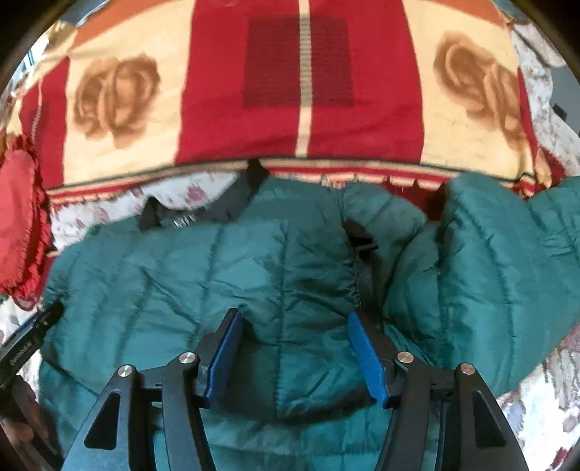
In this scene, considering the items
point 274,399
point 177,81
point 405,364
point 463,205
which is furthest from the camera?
point 177,81

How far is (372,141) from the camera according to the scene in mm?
208

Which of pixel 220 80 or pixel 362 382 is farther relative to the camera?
pixel 220 80

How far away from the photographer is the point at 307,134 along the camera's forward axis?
20.9 centimetres

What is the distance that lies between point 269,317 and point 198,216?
14.3 centimetres

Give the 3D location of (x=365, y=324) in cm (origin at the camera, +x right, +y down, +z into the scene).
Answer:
(3.3, 3.1, 9.5)

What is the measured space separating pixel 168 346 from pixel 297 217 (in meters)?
0.131

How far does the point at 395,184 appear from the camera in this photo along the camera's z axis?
227 mm

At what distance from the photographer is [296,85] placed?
186 millimetres

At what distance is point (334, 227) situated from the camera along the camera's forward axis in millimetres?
144

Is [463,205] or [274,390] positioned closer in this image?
[274,390]

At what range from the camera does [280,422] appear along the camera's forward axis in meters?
0.089

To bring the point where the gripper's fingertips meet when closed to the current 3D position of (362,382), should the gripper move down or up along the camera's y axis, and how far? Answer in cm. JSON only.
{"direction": "down", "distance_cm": 2.6}

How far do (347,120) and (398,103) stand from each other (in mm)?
66

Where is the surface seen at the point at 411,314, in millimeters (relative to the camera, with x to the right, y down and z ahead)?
(66, 32, 109)

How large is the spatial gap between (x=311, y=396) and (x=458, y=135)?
0.972ft

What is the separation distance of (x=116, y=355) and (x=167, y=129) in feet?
0.778

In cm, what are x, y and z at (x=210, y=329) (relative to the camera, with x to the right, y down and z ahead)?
(-4.6, 4.1, 11.6)

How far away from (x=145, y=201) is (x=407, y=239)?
11.95 inches

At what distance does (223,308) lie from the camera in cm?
12.2

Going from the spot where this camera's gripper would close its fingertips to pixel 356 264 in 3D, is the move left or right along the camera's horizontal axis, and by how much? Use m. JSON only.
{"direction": "right", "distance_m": 0.037}

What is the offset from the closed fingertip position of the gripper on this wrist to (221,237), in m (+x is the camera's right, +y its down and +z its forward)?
(-0.051, -0.050, 0.024)

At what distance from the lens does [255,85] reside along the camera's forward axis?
18.5 cm

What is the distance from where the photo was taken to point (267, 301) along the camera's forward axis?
0.121 m

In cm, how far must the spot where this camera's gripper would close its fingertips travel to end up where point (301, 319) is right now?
1.4

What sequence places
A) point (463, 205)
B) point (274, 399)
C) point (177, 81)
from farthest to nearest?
point (177, 81) → point (463, 205) → point (274, 399)

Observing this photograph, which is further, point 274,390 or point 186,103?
point 186,103
